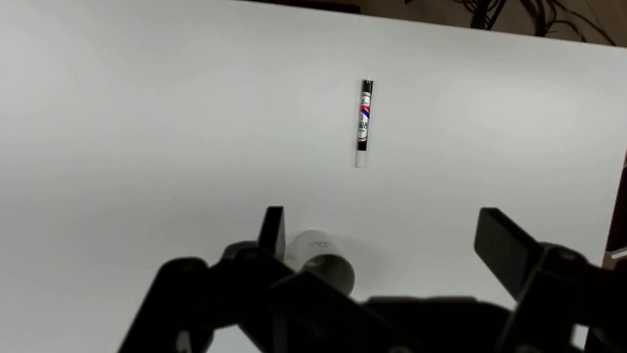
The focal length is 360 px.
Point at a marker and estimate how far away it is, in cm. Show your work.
Position in the image: (366, 84)
Edge pixels: (361, 167), (367, 78)
Span in the image = sqrt((367 - 361)^2 + (167 - 78)^2) = 89 px
Physical span ≈ 14.9 cm
Depth = focal length * physical span / span in the image = 360 * 14.9 / 89 = 60.3 cm
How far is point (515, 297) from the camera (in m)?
0.13
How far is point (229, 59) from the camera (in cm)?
55.6
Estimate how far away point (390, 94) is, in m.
0.61
